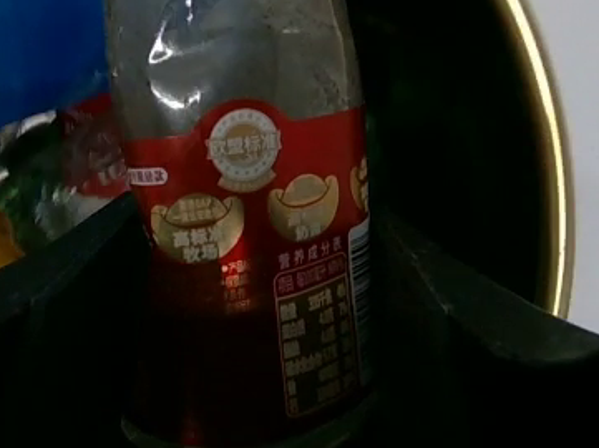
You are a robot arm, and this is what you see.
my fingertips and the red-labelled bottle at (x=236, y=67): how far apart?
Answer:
5.9 centimetres.
